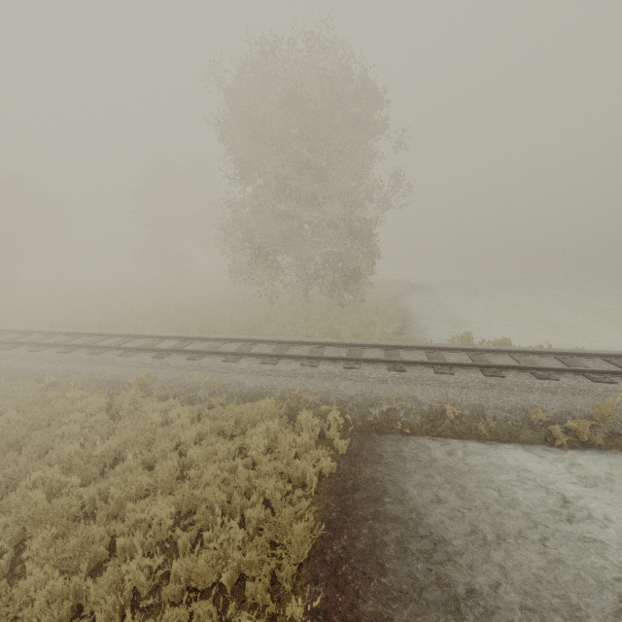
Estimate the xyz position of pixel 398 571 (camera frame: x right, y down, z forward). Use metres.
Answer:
(1.28, 3.79, 4.52)

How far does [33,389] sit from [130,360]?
2770 mm

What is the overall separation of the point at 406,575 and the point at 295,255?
17.3 metres

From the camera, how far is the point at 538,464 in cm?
680

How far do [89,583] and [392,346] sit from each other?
9.84 m

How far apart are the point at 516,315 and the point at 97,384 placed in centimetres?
2341

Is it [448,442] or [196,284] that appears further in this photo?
[196,284]

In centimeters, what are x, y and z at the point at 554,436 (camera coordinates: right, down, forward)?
(571, 295, 729)

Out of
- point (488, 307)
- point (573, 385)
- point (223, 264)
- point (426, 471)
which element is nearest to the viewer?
point (426, 471)

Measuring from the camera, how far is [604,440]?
7.13 meters

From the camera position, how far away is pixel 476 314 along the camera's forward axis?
21.1 m

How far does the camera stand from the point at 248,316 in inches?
752

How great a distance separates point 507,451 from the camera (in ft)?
23.6

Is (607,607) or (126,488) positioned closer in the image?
(607,607)

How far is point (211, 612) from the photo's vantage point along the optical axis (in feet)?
12.2

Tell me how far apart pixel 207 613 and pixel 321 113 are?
714 inches

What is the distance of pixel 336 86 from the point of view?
15.6 meters

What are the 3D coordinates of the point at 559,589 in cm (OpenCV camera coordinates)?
(345, 386, 432)

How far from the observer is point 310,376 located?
9.73 m

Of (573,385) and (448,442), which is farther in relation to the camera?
(573,385)

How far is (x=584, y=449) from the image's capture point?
7.08 meters

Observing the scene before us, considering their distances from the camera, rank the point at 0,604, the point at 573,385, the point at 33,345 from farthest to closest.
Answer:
1. the point at 33,345
2. the point at 573,385
3. the point at 0,604
